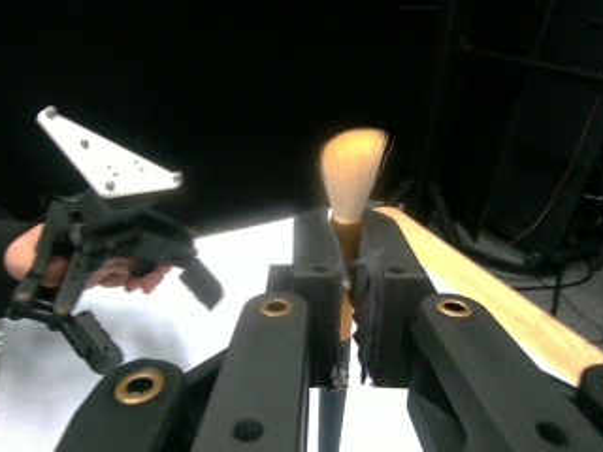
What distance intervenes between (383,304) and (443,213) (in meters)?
1.628

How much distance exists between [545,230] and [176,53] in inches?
55.15

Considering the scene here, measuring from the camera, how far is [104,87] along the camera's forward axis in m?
0.977

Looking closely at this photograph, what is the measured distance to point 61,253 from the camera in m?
0.281

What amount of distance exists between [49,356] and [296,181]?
1.093 m

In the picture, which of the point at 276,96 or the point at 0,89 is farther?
the point at 276,96

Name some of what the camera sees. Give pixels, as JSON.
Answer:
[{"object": "bristles", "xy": [353, 174]}]

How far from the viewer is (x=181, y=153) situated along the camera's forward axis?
1162mm

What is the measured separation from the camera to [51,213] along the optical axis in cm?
28.1

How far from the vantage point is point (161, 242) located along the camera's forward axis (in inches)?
12.61

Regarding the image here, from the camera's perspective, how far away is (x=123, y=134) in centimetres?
105.2

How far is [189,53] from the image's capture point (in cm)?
104.0

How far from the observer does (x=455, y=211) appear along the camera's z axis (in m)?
1.685

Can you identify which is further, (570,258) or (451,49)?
(570,258)

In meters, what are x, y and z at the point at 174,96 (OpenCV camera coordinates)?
(-0.334, -0.339, 1.073)

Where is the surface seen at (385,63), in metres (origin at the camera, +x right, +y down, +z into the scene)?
(0.282, -0.547, 1.371)

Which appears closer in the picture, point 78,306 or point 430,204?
point 78,306

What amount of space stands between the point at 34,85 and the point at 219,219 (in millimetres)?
623
